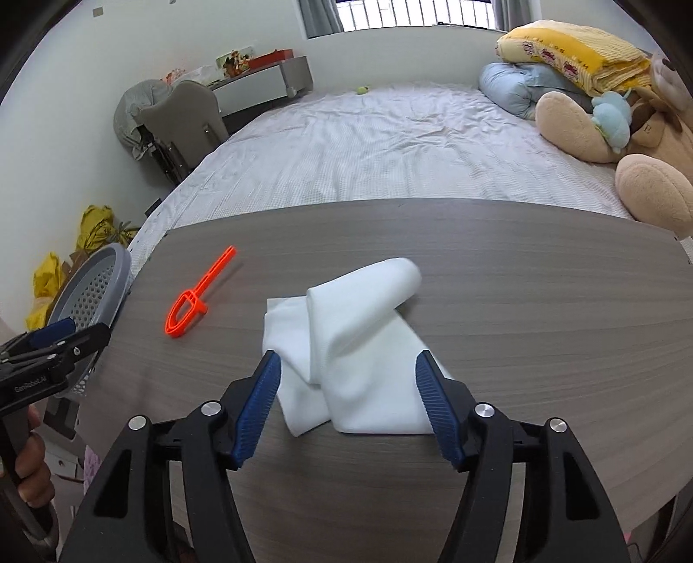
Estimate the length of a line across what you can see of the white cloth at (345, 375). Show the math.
Actual size ≈ 8.7 cm
Opposite edges: (340, 277), (349, 432)
Apparent size = √((349 - 340)² + (432 - 277)²) = 155 px
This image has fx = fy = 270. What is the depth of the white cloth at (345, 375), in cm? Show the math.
Depth = focal length × actual size / apparent size = 270 × 8.7 / 155 = 15.2 cm
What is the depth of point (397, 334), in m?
0.15
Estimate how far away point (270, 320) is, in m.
0.18
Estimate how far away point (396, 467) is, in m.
0.12
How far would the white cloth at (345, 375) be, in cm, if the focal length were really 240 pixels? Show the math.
Depth = focal length × actual size / apparent size = 240 × 8.7 / 155 = 13.5 cm
